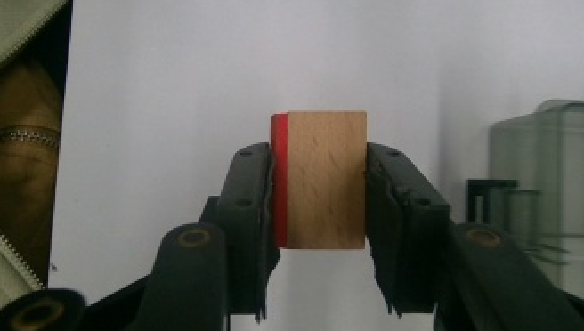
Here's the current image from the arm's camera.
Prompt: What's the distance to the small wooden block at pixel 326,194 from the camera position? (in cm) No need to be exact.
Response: ~8 cm

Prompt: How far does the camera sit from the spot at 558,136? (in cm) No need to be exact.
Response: ~13 cm

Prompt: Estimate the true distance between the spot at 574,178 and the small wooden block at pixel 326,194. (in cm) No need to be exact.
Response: ~14 cm

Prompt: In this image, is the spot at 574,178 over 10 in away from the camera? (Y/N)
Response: N

